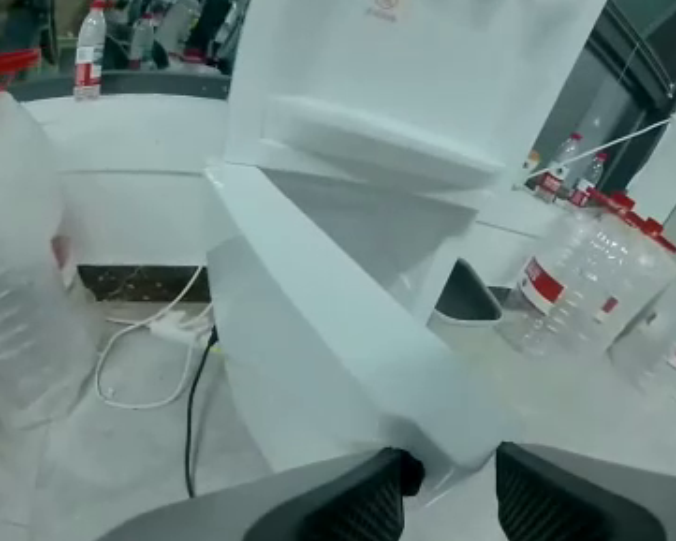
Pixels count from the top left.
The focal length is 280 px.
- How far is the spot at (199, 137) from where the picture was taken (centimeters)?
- About 50.2 centimeters.
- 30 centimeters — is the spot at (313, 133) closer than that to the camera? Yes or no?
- Yes.
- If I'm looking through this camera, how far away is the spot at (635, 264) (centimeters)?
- About 47.7 centimeters.
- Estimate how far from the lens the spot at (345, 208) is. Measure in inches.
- About 14.0 inches.
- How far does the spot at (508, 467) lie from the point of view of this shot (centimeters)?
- About 6.6 centimeters.
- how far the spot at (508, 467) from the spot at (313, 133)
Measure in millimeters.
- About 254 millimeters.
